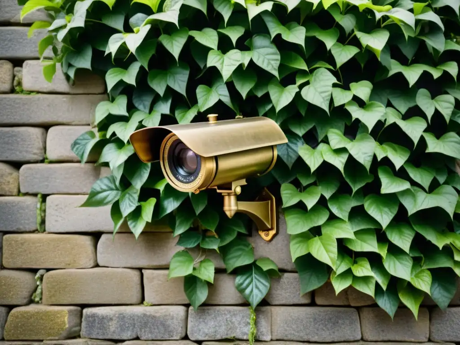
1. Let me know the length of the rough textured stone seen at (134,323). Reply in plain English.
It's about 0.21m long.
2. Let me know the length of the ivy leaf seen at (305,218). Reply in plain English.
It's about 0.08m long.
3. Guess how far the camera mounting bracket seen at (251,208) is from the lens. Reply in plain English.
Somewhere near 1.26m.
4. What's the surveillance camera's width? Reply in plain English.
Somewhere near 0.13m.
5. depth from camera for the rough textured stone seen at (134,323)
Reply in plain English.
That's 1.32m.
